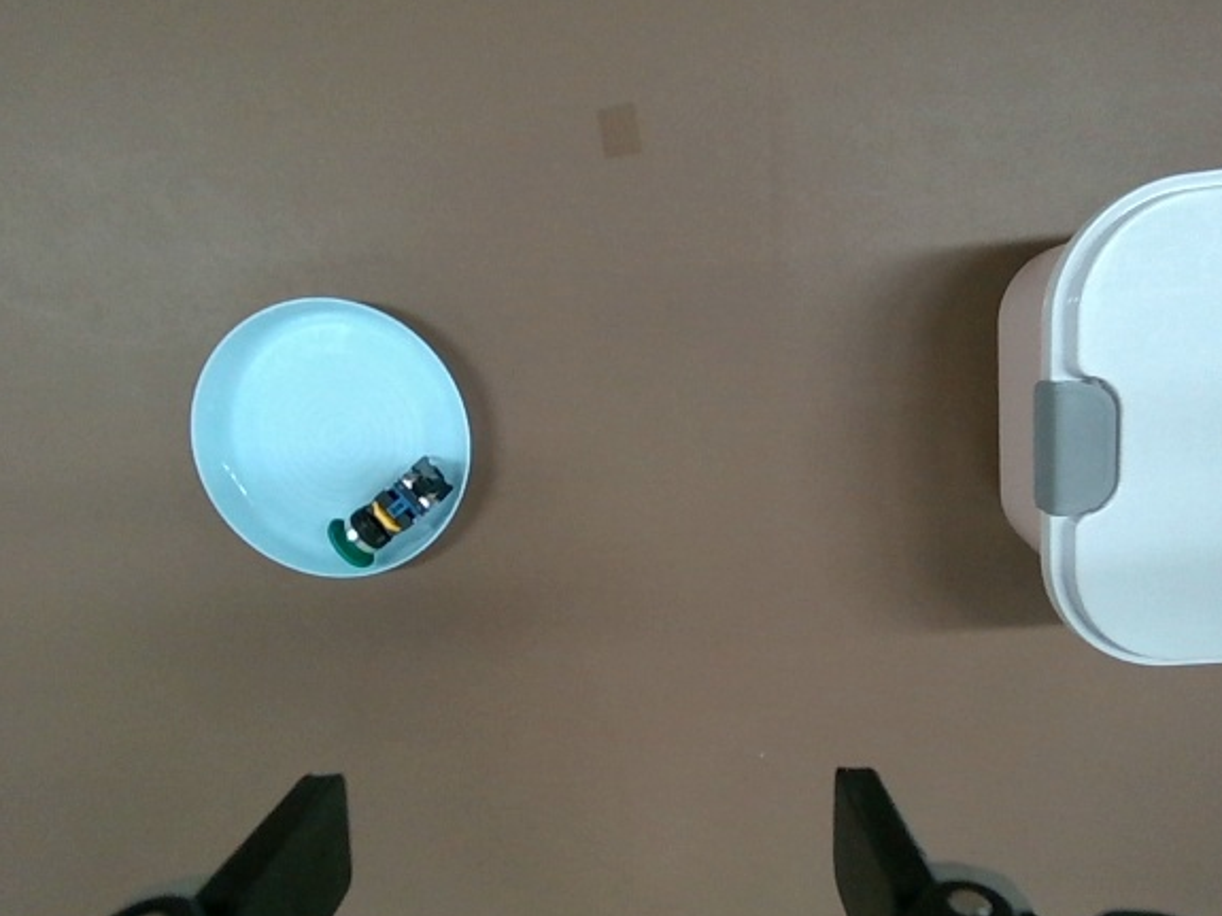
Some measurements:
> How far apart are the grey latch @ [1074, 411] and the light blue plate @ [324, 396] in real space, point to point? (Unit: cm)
about 44.5 cm
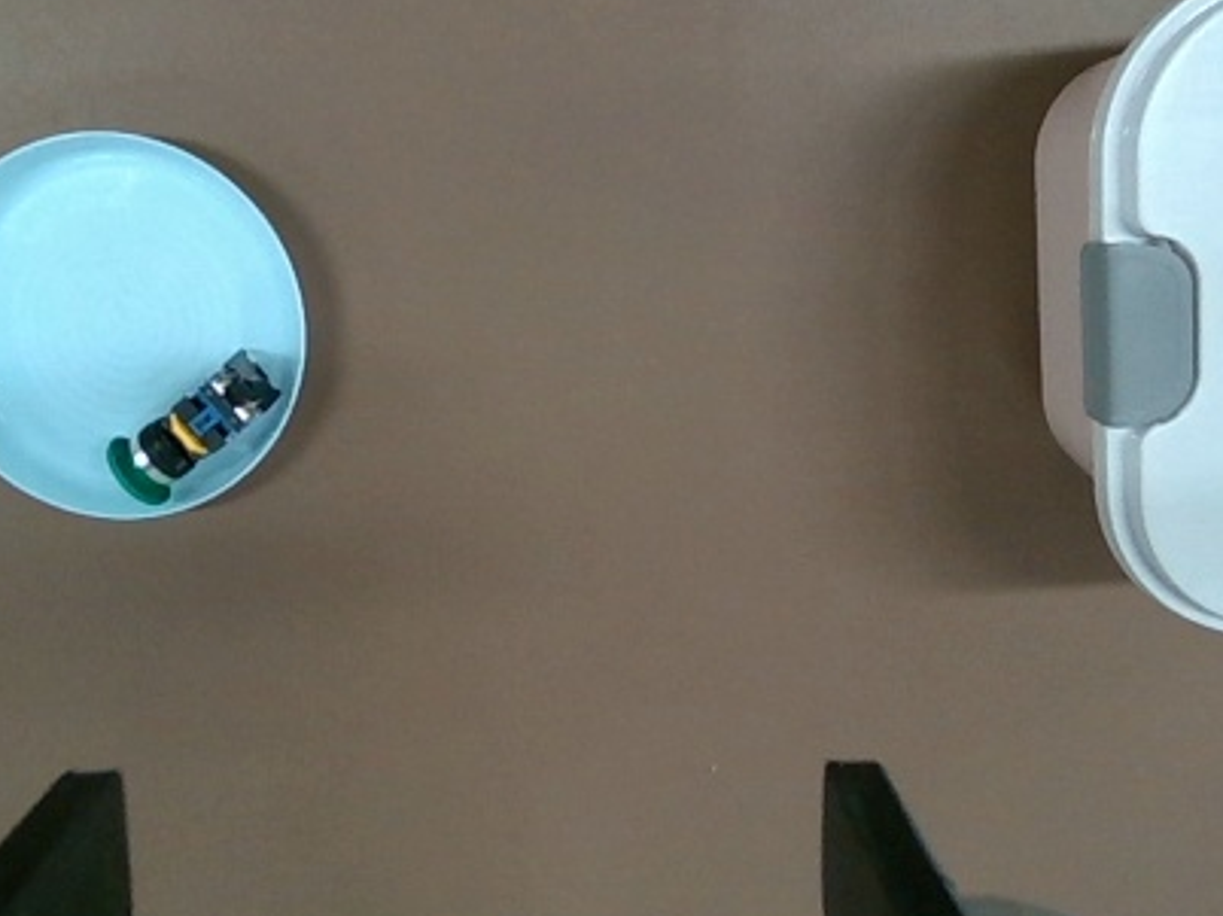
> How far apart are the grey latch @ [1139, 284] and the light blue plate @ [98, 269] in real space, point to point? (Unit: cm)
about 44.9 cm
